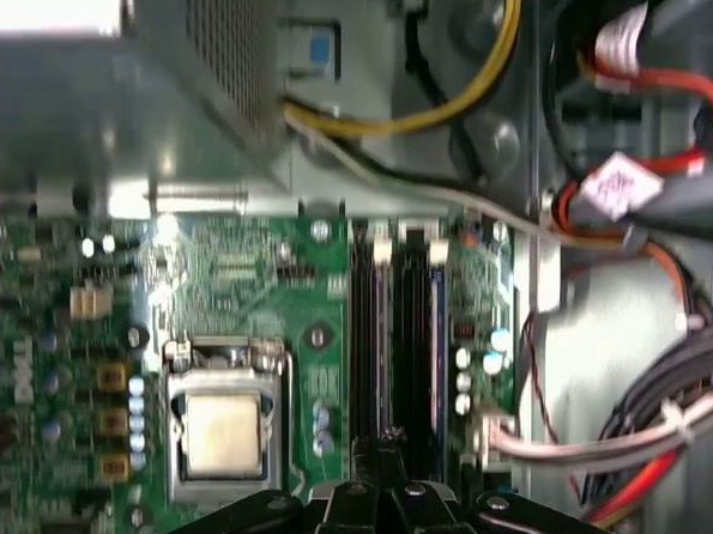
- the surface at x=89, y=382 / the processor socket at x=223, y=436 distance (centimeters): 6.0
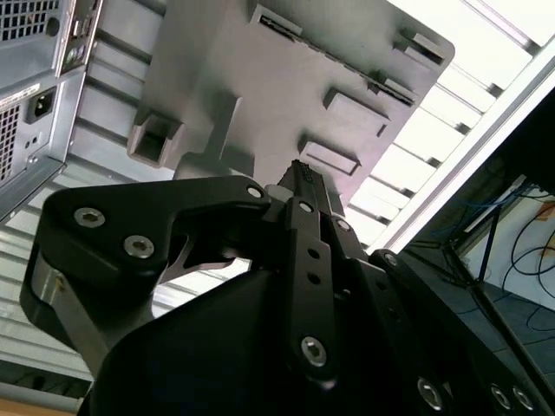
- the surface at x=317, y=314 / the block at x=260, y=78 distance (centimeters): 24.4
